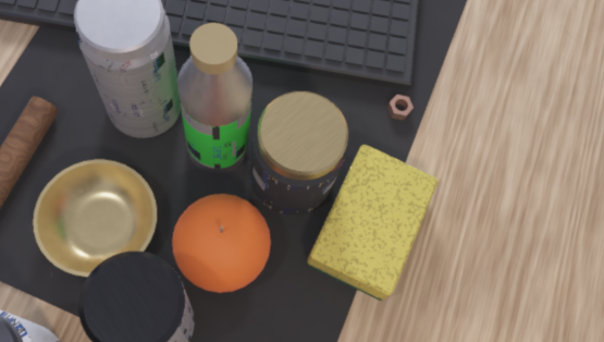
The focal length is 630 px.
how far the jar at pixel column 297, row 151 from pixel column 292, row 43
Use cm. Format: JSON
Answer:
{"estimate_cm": 16.5}
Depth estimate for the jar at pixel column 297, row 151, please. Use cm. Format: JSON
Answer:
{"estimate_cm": 45.4}
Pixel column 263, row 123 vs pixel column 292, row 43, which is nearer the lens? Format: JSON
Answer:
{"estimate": "pixel column 263, row 123"}
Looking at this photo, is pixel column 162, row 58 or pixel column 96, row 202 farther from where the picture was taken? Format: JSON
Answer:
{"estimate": "pixel column 96, row 202"}
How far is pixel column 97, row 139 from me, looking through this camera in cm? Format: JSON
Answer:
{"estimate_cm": 54.7}
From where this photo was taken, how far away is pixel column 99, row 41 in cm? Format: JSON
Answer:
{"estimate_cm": 41.6}
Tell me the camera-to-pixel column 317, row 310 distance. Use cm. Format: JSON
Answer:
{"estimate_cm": 51.8}
